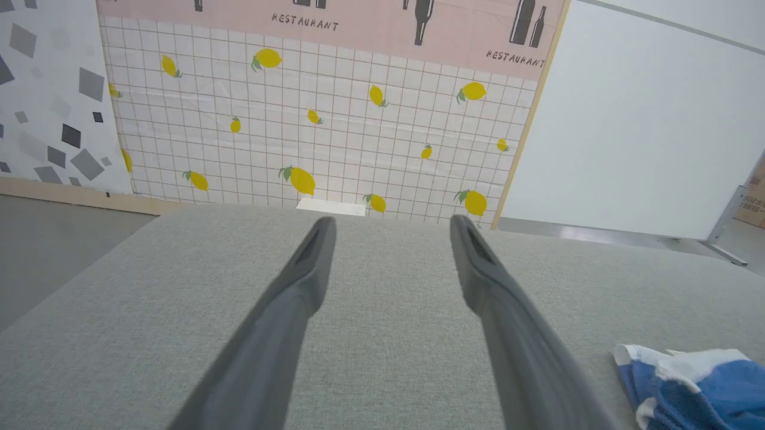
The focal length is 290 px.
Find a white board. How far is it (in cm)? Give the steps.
Position in the image: (646, 141)
Opposite edges: (617, 229), (680, 30)
Apparent size = √((680 - 617)² + (229 - 30)²) = 209 px
Physical size ≈ 76.8 cm
Distance from the camera = focal length · physical size / apparent size = 290 · 76.8 / 209 = 106.6 cm
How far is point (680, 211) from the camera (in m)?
1.213
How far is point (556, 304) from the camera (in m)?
0.319
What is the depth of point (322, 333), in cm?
24.8
